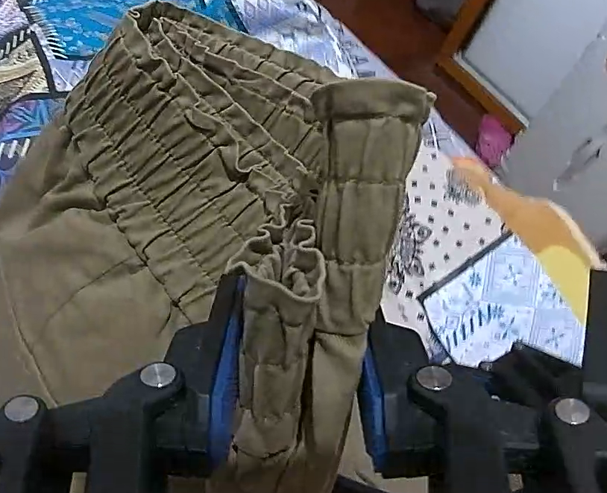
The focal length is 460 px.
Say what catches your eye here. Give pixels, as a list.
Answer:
- olive-green pants [179,173]

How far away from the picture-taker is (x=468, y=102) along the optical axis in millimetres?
1406

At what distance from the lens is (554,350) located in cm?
36.5

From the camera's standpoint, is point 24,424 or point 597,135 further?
point 597,135

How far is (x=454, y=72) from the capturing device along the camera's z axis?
4.617 feet

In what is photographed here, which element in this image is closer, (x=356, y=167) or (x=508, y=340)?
(x=356, y=167)

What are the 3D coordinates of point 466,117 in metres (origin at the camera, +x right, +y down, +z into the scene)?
(0.527, -0.404, 1.368)

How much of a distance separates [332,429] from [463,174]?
0.426 m

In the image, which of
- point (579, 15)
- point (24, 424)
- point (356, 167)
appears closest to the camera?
point (24, 424)

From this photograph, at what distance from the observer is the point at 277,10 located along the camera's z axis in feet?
1.608

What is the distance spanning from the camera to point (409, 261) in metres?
0.398

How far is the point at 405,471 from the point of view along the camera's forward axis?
7.5cm

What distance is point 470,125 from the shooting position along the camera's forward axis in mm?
1357

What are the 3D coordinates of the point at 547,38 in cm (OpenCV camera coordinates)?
(73.7, -59.3, 112.3)

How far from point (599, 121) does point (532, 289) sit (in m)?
0.684

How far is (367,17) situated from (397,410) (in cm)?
173.0

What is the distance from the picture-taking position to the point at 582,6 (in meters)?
0.989
